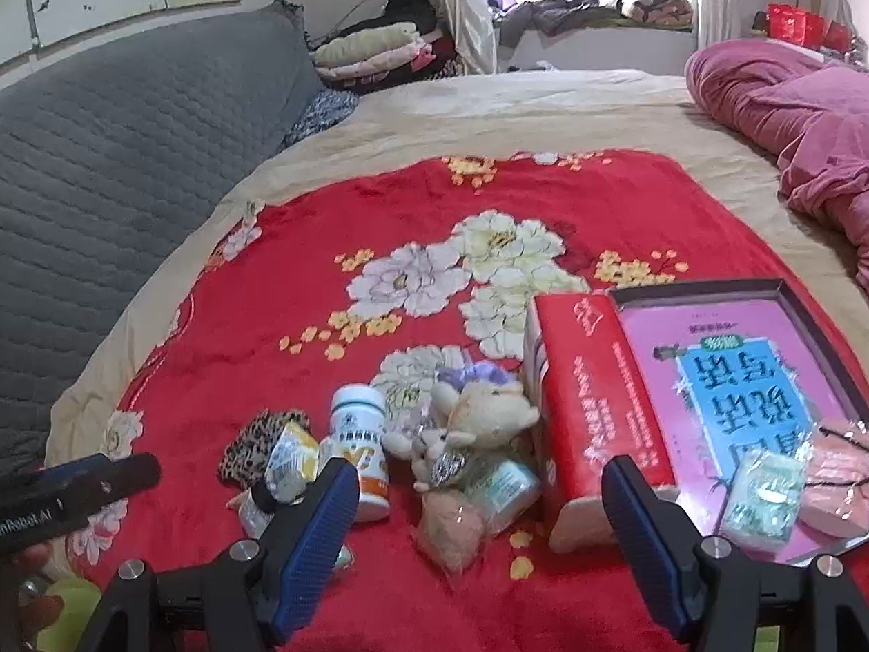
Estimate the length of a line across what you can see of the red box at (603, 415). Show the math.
Physical size ≈ 7.3 cm
Edges: (540, 425), (652, 408)
Size in pixels = √((652 − 540)² + (425 − 408)²) = 113 px
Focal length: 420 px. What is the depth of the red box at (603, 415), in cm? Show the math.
Depth = focal length × physical size / size in pixels = 420 × 7.3 / 113 = 27.1 cm
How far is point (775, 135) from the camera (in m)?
0.67
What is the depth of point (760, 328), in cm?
38.3
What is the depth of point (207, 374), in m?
0.44
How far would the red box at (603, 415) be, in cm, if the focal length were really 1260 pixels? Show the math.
Depth = focal length × physical size / size in pixels = 1260 × 7.3 / 113 = 81.4 cm
